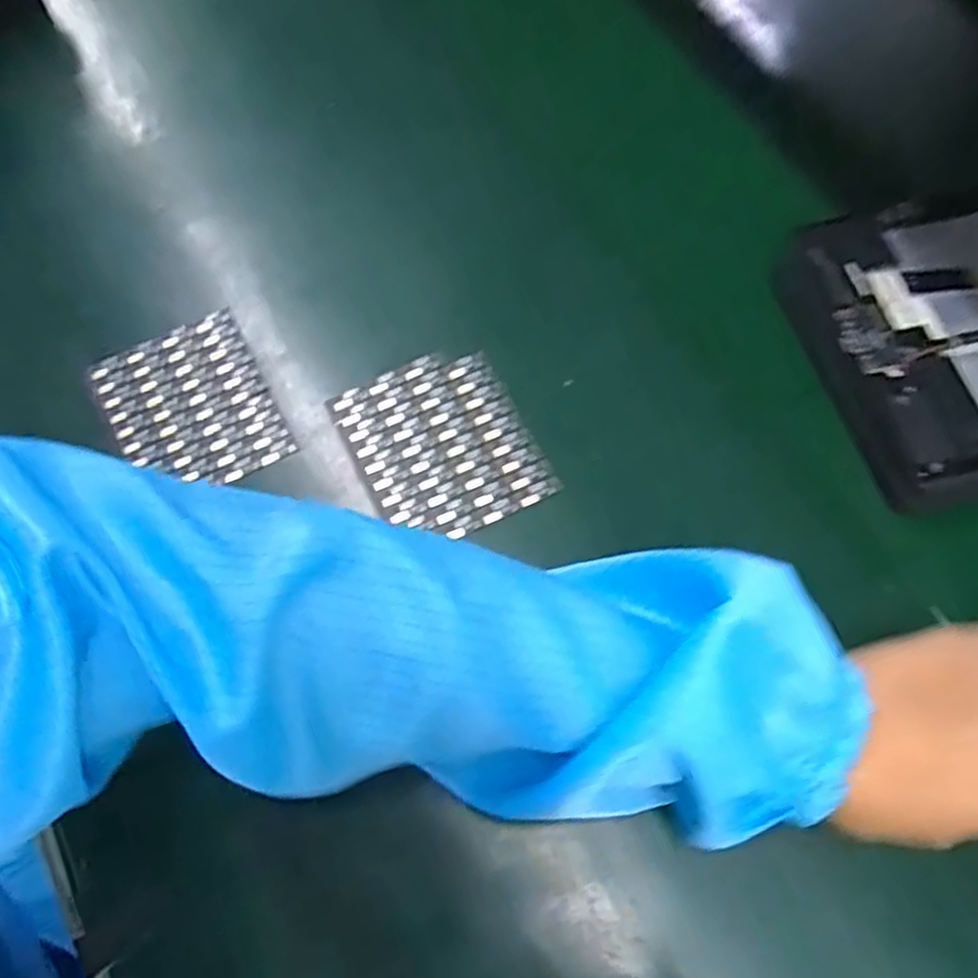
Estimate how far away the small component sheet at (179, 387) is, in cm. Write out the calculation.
Edges: (161, 337), (233, 483)
Physical size ≈ 8.4 cm
Size in pixels = √((233 − 161)² + (483 − 337)²) = 163 px
Focal length ≈ 780 px
Distance from the camera = focal length × physical size / size in pixels = 780 × 8.4 / 163 = 40.2 cm
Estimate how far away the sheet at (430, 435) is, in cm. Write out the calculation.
Edges: (406, 363), (488, 528)
Physical size ≈ 9.1 cm
Size in pixels = √((488 − 406)² + (528 − 363)²) = 184 px
Distance from the camera = focal length × physical size / size in pixels = 780 × 9.1 / 184 = 38.6 cm
